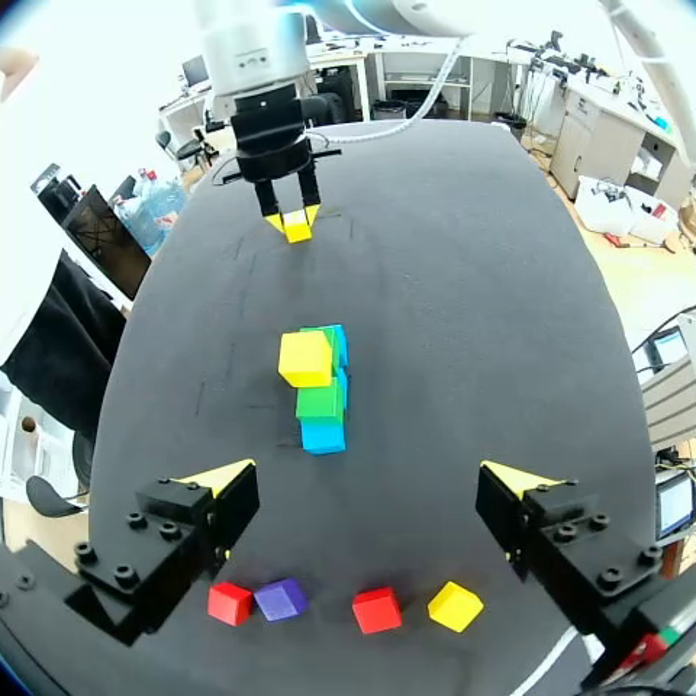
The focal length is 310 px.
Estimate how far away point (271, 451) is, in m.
0.262
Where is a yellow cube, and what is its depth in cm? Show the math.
Location: (305, 358)
Endpoints: (279, 359), (331, 359)
Size in pixels = 331 - 279 = 52 px
Physical size: about 3.6 cm
Distance from the camera = focal length * physical size / size in pixels = 310 * 3.6 / 52 = 21.5 cm
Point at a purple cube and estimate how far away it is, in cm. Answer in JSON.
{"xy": [280, 601], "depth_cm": 17.6}
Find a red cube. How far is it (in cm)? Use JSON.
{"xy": [376, 609], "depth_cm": 17.1}
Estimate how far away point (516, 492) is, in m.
0.073
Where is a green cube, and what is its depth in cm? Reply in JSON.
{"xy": [318, 402], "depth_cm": 21.9}
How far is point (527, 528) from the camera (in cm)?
6.1
